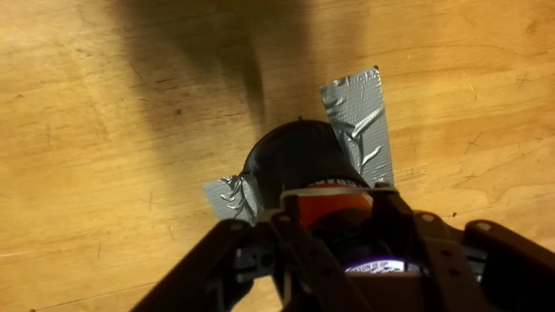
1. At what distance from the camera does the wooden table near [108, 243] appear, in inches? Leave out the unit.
10.9
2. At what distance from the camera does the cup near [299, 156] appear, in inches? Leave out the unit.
9.1
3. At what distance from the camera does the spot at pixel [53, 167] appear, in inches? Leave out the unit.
9.3
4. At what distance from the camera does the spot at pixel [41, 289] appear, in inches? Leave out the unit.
11.4
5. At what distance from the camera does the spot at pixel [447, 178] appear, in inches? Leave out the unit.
12.4
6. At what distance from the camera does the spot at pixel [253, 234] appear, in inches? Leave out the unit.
4.7
